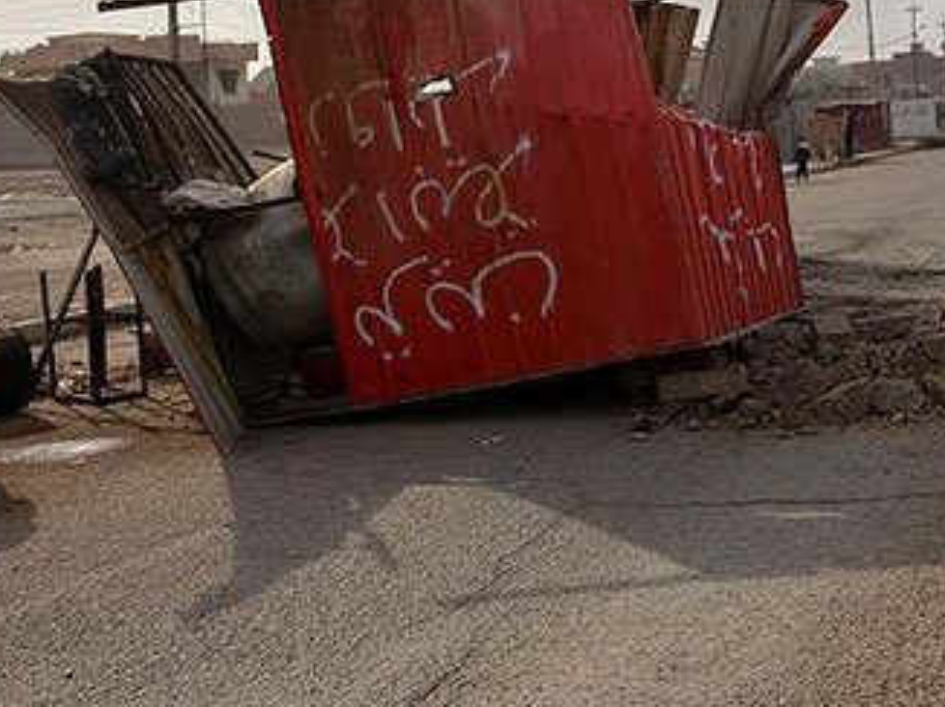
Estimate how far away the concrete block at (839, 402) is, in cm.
885.9
